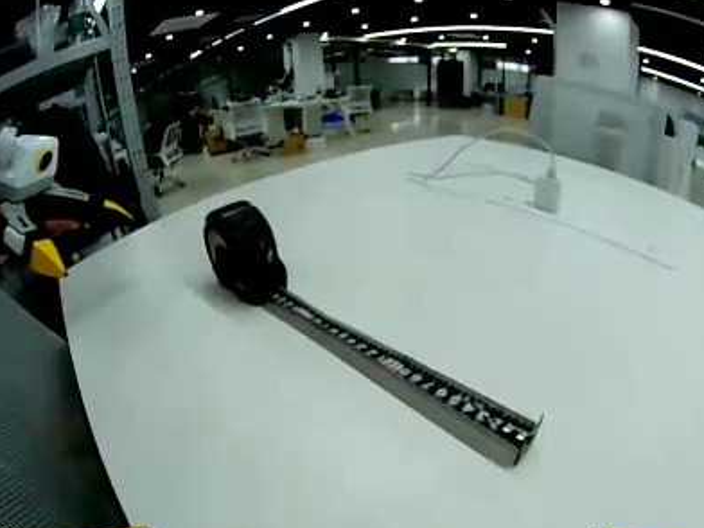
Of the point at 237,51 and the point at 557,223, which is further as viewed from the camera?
the point at 237,51

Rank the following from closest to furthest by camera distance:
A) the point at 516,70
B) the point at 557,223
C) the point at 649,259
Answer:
the point at 649,259, the point at 557,223, the point at 516,70

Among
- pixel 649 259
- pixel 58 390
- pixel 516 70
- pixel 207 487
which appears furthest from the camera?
pixel 516 70

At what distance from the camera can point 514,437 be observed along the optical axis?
0.172 meters

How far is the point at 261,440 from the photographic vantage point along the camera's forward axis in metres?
0.195

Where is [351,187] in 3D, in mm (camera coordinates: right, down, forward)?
(-2, -117, 575)

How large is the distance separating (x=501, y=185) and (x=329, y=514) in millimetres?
515

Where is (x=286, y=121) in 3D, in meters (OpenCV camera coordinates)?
(-0.767, -1.703, 4.226)

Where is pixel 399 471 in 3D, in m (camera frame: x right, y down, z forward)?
(0.024, 0.104, 0.171)

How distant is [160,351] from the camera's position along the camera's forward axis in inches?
10.82

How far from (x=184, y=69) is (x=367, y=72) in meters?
2.736

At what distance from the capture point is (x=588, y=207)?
472 millimetres

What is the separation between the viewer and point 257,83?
5280mm

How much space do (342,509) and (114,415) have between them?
0.181 m

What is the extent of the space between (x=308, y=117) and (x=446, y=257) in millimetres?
4216

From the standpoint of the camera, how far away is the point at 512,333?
0.839 feet

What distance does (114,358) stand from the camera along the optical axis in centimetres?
28.5

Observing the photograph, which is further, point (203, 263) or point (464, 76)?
point (464, 76)

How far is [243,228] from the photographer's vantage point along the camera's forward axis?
0.324 meters

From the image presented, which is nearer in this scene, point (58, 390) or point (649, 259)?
point (58, 390)

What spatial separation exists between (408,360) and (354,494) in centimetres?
9.9

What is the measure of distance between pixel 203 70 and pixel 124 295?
578.5cm

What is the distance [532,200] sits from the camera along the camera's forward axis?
0.490m
